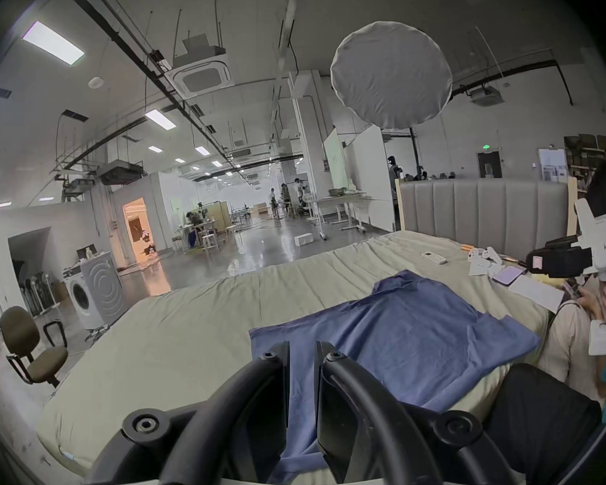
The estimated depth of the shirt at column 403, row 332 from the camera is 0.46 m.
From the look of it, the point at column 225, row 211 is 6.61 m from the camera.
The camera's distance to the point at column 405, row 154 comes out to 7.13 m.
